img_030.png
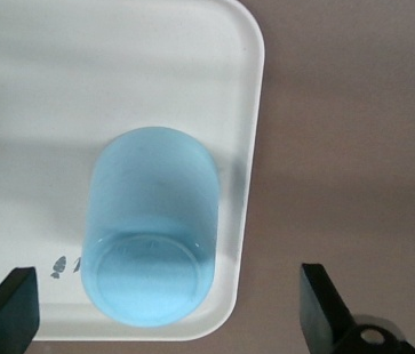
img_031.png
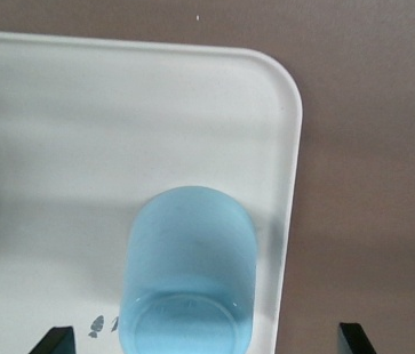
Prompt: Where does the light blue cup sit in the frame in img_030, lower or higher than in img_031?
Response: higher

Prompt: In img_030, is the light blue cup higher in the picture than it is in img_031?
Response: yes

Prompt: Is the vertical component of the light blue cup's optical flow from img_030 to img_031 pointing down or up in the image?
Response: down

